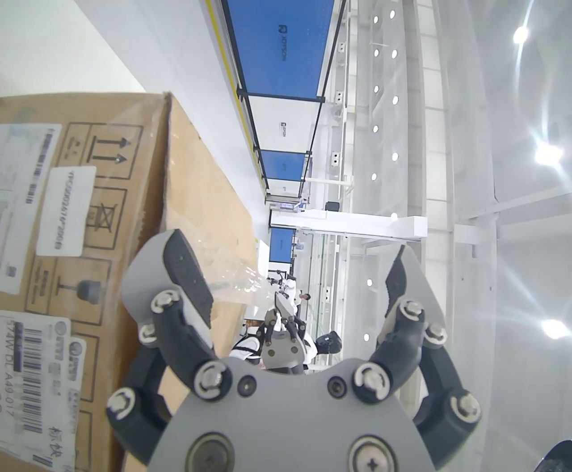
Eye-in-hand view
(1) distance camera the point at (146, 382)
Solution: approx. 0.07 m
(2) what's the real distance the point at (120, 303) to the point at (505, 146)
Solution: approx. 5.09 m
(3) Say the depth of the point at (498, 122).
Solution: approx. 3.41 m
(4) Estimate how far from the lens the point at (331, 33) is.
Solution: approx. 1.94 m
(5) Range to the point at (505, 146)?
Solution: approx. 3.30 m
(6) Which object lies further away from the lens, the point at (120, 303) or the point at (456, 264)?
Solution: the point at (456, 264)
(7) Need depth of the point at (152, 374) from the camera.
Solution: approx. 0.07 m
